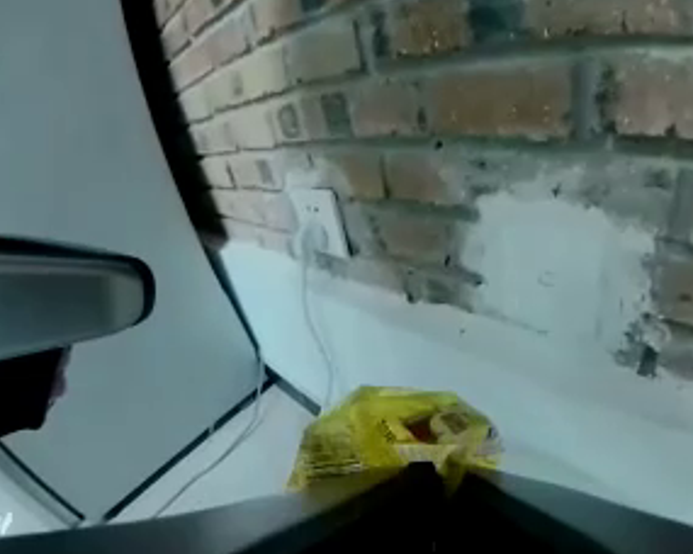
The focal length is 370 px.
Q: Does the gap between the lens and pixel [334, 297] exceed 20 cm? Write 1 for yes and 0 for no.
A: 1
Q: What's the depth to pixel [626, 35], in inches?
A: ~5.4 in
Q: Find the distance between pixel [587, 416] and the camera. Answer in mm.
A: ~263 mm
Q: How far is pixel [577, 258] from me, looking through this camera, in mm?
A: ~226 mm
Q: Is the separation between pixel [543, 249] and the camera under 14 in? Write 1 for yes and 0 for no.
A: 1
